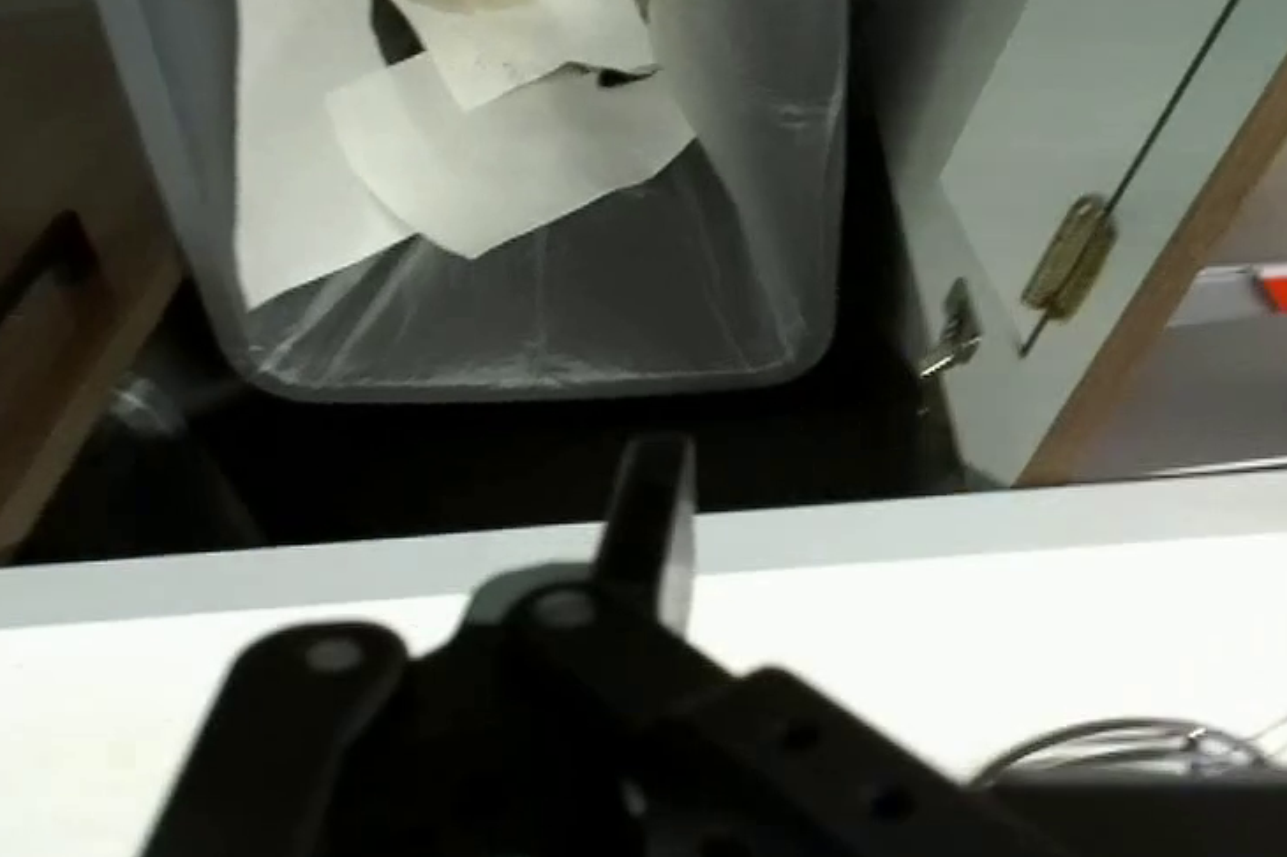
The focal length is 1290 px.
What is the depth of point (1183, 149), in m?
0.495
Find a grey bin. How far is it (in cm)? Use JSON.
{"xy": [663, 295], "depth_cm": 86.7}
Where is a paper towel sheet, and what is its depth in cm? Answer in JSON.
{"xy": [318, 224], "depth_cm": 83.9}
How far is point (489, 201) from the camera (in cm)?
88.9
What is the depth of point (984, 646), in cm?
55.1
